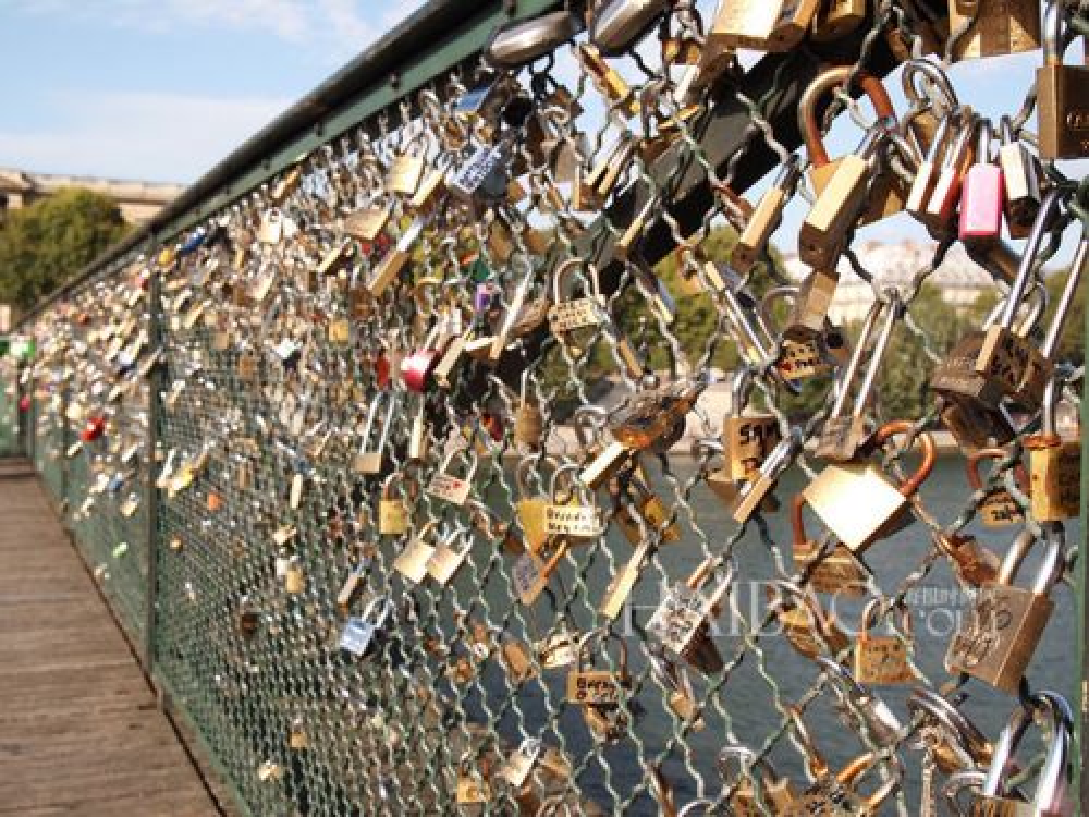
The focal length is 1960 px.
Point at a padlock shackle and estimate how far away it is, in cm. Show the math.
Pixel: (1031, 255)
Edges: (1005, 327), (1057, 188)
Size in the image = sqrt((1057 - 1005)^2 + (327 - 188)^2) = 148 px
Real size ≈ 6.0 cm
Distance from the camera = focal length * real size / size in the image = 1960 * 6.0 / 148 = 79.5 cm
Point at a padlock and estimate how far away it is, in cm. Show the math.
Pixel: (1009, 617)
Edges: (976, 676), (1059, 523)
Size in the image = sqrt((1059 - 976)^2 + (676 - 523)^2) = 174 px
Real size ≈ 7.0 cm
Distance from the camera = focal length * real size / size in the image = 1960 * 7.0 / 174 = 78.9 cm
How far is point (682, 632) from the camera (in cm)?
99.7
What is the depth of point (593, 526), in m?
1.120
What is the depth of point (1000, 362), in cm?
78.3
